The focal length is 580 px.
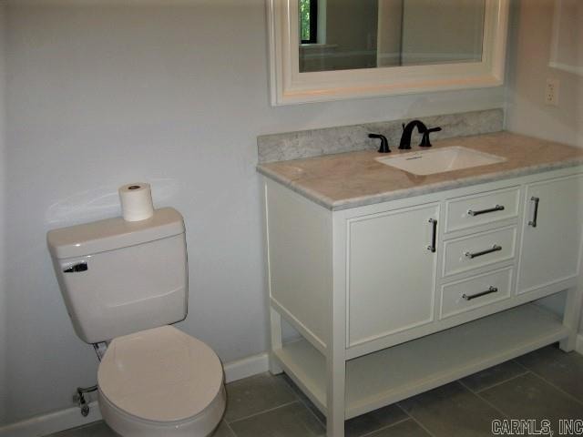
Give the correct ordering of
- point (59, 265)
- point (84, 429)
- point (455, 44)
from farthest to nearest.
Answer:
point (455, 44)
point (84, 429)
point (59, 265)

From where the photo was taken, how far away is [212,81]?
1.95 m

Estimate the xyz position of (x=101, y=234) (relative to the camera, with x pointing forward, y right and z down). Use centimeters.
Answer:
(175, -57, 5)

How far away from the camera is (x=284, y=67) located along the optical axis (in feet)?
6.63

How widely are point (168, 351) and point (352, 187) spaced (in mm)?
753

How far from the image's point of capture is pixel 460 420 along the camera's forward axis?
2.03m

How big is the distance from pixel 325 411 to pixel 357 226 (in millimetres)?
675

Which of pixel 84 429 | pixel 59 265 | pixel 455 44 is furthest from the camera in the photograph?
pixel 455 44

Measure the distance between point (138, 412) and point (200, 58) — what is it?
1116mm

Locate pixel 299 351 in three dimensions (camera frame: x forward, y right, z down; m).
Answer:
(2.26, 0.03, 0.52)

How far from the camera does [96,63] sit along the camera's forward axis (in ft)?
5.77

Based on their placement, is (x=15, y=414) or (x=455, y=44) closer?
(x=15, y=414)

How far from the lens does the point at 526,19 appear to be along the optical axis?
2.39 meters

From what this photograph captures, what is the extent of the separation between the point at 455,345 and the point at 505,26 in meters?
1.33

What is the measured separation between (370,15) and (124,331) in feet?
4.71

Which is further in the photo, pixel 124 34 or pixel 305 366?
pixel 305 366

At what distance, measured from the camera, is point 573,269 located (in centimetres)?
230

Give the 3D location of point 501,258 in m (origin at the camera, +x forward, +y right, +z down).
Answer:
(2.06, 0.75, 0.14)

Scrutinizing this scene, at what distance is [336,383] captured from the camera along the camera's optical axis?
1849 millimetres

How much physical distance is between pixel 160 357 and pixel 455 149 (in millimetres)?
1396

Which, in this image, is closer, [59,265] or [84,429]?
[59,265]

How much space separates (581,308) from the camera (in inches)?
92.9

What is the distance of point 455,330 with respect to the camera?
238 centimetres
